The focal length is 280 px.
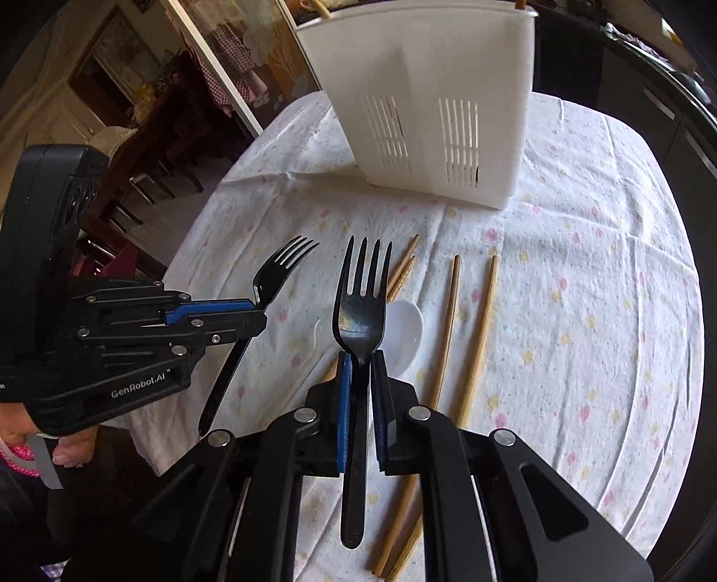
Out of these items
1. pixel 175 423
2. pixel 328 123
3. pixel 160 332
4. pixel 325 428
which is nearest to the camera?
pixel 325 428

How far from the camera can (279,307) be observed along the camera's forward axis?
21.4 centimetres

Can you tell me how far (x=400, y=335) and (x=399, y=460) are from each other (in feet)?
0.35

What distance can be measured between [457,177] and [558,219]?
91 mm

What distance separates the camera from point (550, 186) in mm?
186

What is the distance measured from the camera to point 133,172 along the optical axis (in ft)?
5.12

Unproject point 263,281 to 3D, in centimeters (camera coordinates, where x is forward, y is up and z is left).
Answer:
(16.7, 0.9, 5.8)

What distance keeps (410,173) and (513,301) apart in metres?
0.13

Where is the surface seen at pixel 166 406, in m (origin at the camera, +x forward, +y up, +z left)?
(0.210, -0.110, 0.188)

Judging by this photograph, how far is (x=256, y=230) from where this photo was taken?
10.33 inches

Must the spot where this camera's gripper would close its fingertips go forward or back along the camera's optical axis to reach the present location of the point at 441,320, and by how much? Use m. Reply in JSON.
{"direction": "forward", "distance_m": 0.043}

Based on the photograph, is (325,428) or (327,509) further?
(327,509)

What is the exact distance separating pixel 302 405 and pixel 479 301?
0.14 m

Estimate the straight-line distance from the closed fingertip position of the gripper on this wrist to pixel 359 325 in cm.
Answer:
2.3

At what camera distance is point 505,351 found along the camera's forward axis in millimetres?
152

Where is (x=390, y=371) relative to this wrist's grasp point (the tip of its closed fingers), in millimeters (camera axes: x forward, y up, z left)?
(35, -10, -20)

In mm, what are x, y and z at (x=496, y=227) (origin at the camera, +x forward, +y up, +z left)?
(185, 51, -106)

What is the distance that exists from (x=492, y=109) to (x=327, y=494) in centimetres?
25.5

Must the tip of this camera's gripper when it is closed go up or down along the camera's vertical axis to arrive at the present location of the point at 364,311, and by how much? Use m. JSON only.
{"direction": "up", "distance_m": 0.029}

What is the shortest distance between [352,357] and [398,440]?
61 mm

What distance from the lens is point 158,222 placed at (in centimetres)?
189.6

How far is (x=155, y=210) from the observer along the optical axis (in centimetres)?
203.3

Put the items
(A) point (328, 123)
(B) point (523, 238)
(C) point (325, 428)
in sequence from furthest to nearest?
(A) point (328, 123) → (B) point (523, 238) → (C) point (325, 428)

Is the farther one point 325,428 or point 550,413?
point 550,413

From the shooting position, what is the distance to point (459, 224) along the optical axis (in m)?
0.19

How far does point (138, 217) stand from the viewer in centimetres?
214.9

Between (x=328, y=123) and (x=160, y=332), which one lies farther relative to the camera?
(x=328, y=123)
